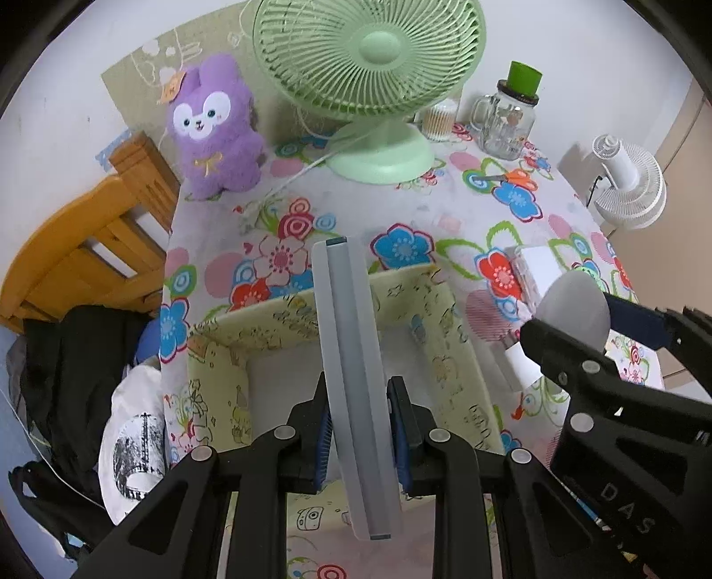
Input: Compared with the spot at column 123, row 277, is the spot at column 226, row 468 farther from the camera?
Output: No
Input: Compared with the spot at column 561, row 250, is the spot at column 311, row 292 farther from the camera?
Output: No
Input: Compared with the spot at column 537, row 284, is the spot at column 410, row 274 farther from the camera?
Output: No
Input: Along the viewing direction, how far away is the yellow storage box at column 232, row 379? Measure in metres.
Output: 0.22m
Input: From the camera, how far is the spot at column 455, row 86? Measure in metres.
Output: 0.21m
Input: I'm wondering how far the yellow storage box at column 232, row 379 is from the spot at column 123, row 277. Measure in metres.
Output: 0.62m
